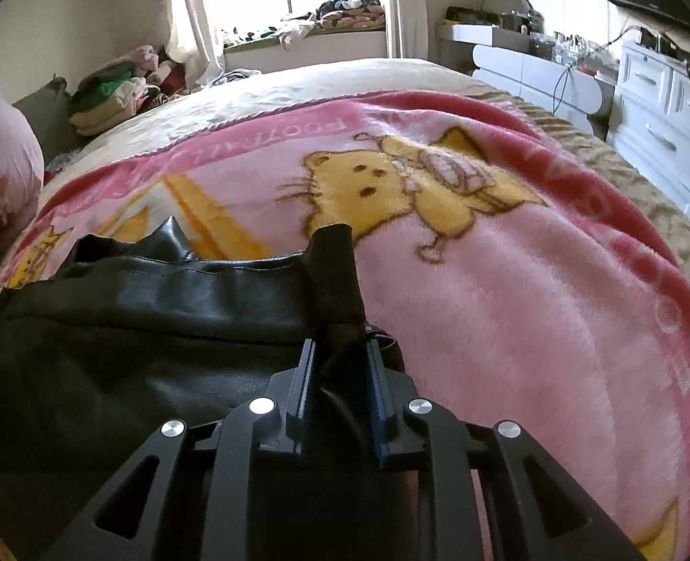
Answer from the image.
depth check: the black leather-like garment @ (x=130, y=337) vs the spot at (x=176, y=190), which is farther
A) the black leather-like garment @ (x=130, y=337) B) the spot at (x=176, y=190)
B
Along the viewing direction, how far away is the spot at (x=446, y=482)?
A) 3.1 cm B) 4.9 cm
B
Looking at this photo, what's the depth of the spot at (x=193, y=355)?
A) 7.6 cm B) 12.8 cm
B
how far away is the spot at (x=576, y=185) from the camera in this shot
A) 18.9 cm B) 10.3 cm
A
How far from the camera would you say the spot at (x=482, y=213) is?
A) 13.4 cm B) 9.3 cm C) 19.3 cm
C
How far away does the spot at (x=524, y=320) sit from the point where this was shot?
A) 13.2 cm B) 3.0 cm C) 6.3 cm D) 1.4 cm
A
